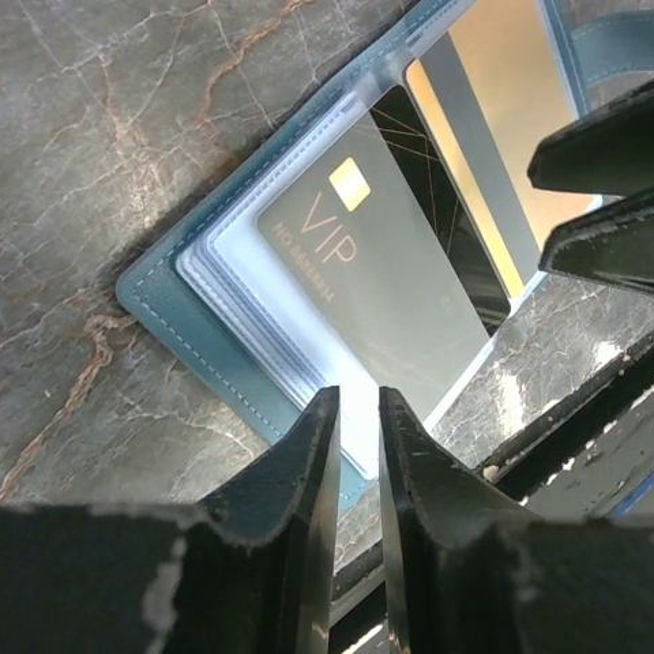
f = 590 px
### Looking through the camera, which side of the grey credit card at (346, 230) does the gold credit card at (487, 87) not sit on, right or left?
Left.

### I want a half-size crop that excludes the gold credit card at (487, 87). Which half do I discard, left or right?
Right.

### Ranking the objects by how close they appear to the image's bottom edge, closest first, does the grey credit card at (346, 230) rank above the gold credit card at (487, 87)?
Yes.

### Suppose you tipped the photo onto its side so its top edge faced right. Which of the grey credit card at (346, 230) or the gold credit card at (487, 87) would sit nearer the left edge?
The grey credit card.

